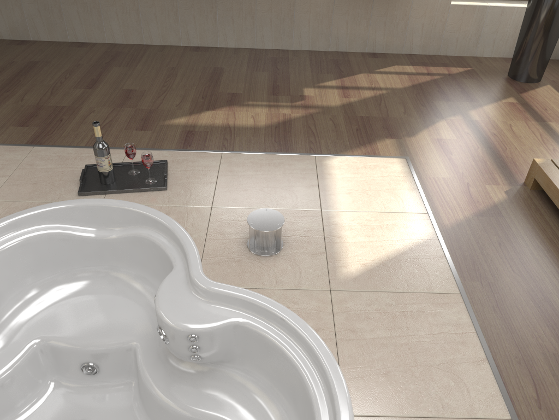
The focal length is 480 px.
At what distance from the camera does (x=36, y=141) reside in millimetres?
2623

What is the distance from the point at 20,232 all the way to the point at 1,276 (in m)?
0.20

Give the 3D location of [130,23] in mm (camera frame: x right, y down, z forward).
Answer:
(-1184, -1479, 3852)

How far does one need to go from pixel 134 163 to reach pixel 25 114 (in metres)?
0.94

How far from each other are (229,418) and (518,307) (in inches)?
45.2

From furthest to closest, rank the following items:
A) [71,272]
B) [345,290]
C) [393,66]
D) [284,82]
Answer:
[393,66] > [284,82] > [71,272] > [345,290]

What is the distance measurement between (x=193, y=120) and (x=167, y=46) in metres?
1.36

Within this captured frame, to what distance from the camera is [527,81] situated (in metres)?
3.56

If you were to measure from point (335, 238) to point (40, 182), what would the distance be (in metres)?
1.42

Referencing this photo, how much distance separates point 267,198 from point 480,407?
123cm

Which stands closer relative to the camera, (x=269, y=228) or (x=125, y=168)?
(x=269, y=228)

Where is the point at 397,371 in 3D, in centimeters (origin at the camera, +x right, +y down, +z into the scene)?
(37, 51, 154)

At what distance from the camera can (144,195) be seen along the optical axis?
2257 millimetres

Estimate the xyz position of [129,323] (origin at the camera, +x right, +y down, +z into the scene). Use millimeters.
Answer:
(-667, 503, 2148)

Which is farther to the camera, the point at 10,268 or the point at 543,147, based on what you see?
the point at 543,147

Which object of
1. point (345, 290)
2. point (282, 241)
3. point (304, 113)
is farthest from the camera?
point (304, 113)

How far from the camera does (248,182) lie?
2.37 m

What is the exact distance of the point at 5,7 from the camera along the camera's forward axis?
378 centimetres

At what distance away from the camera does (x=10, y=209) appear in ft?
7.01

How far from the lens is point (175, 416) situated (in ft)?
6.11

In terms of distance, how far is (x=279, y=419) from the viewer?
1.78 meters

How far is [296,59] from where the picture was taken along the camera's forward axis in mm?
3799

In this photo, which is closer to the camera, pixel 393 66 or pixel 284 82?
pixel 284 82
